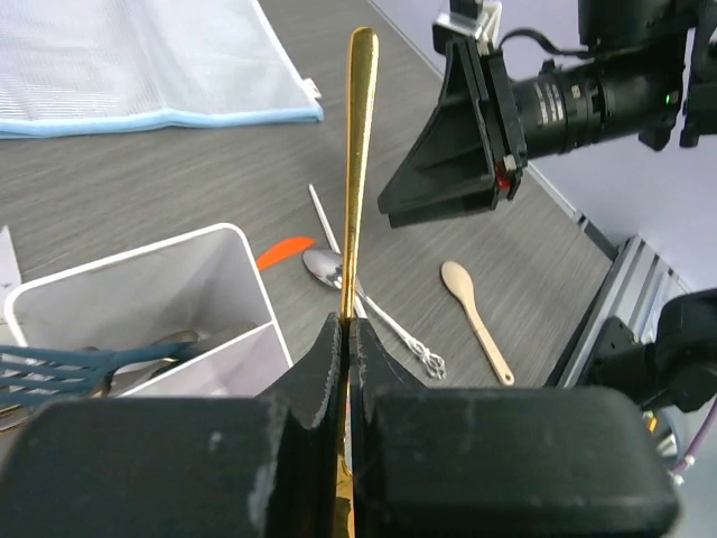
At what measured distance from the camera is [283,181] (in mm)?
411

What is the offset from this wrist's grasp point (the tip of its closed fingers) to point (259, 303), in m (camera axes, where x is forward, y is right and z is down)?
(0.070, -0.046, -0.002)

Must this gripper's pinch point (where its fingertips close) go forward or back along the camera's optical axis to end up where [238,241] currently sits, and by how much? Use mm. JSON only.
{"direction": "forward", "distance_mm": 62}

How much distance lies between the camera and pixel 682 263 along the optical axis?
0.652 meters

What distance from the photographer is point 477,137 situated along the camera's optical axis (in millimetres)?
288

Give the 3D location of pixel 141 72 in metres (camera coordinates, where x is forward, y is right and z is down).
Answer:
(0.390, -0.195, -0.178)

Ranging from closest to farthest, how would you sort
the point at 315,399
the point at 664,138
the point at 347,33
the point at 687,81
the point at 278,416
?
the point at 278,416 < the point at 315,399 < the point at 687,81 < the point at 664,138 < the point at 347,33

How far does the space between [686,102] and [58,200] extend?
0.418m

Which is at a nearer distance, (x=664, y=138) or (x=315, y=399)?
(x=315, y=399)

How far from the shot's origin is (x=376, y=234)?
0.432 m

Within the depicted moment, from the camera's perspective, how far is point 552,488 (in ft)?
0.099

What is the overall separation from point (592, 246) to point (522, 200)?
12.1cm

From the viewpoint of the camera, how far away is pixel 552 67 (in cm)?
30.9

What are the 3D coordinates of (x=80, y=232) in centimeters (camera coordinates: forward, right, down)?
(30.7, -19.7, -2.7)

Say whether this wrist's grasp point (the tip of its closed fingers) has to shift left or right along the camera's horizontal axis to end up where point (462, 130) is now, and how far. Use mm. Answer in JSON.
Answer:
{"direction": "right", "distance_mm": 72}

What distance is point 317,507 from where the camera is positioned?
6.4 cm

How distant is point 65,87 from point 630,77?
1.366 feet

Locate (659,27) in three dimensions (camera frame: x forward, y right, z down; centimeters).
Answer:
(26.1, 18.0, -14.6)

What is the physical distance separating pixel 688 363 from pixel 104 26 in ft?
1.939

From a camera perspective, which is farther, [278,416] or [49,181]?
[49,181]

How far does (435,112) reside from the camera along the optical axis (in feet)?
0.972

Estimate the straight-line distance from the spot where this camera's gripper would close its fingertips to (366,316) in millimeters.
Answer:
227

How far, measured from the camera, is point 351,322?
0.450ft

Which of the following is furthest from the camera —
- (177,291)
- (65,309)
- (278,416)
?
(177,291)

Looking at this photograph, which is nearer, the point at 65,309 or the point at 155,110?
the point at 65,309

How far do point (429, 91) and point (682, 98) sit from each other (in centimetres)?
36.9

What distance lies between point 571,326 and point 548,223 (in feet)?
0.486
